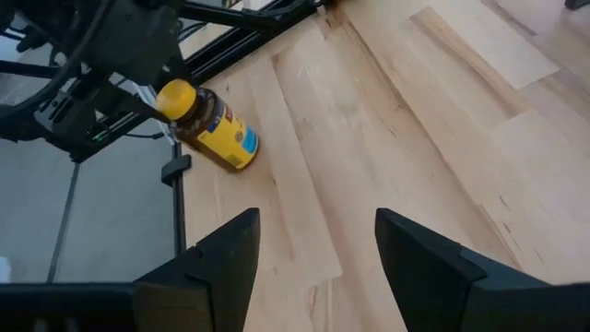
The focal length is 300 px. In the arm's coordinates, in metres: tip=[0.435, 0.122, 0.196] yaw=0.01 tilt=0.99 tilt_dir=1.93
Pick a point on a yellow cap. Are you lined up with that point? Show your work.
Yellow cap: pixel (177, 96)
Spot straight below the gripper: (410, 294)
Offset right in the image ≈ -0.189 m
Offset up in the image ≈ 0.201 m
Image right, in the arm's axes = (cos(yaw), sin(yaw)) = (cos(0.01), sin(0.01)) = (1.000, 0.010)
Image up, in the arm's axes = (-sin(yaw), cos(yaw)) = (-0.010, 1.000)
Move = offset right * image right + offset up * image up = -0.189 * (1.000, 0.010) + 0.201 * (-0.010, 1.000) = (-0.191, 0.199) m
Goal = tip + move = (0.435, 0.122) + (-0.191, 0.199) = (0.244, 0.321) m
Distance to move = sqrt((-0.191)^2 + 0.199^2) = 0.276 m
Lined up (within 0.02 m)? 0.276 >= 0.02, so no
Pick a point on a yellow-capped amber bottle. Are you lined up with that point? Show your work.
Yellow-capped amber bottle: pixel (216, 133)
Spot straight below the gripper: (410, 294)
Offset right in the image ≈ -0.178 m
Offset up in the image ≈ 0.185 m
Image right, in the arm's axes = (cos(yaw), sin(yaw)) = (cos(0.01), sin(0.01)) = (1.000, 0.010)
Image up, in the arm's axes = (-sin(yaw), cos(yaw)) = (-0.010, 1.000)
Move = offset right * image right + offset up * image up = -0.178 * (1.000, 0.010) + 0.185 * (-0.010, 1.000) = (-0.180, 0.183) m
Goal = tip + move = (0.435, 0.122) + (-0.180, 0.183) = (0.255, 0.305) m
Distance to move = sqrt((-0.180)^2 + 0.183^2) = 0.257 m
Lined up (within 0.02 m)? 0.257 >= 0.02, so no
